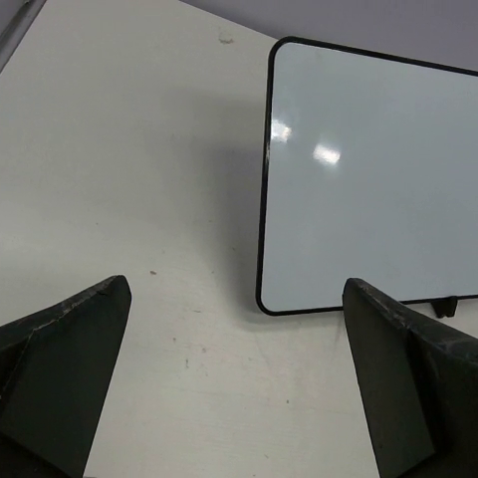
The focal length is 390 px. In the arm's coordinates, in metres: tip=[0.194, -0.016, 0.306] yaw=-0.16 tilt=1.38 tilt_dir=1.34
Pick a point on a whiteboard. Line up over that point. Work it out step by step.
Whiteboard: at (400, 163)
Spot straight below the gripper: (146, 385)
Error right in the picture ~ 0.251 m
Error up in the picture ~ 0.245 m
Picture right, in the arm's axes = (cos(yaw), sin(yaw)) = (cos(-0.16), sin(-0.16)) = (0.987, -0.159)
Picture up, in the arm's axes = (-sin(yaw), cos(yaw)) = (0.159, 0.987)
Move = error right * picture right + error up * picture up = 0.251 * (0.987, -0.159) + 0.245 * (0.159, 0.987) = (0.287, 0.202) m
Goal = tip + move = (0.194, -0.016) + (0.287, 0.202) = (0.481, 0.186) m
Distance to move = sqrt(0.287**2 + 0.202**2) = 0.351 m
Already lined up (within 0.02 m)? 0.351 >= 0.02, so no
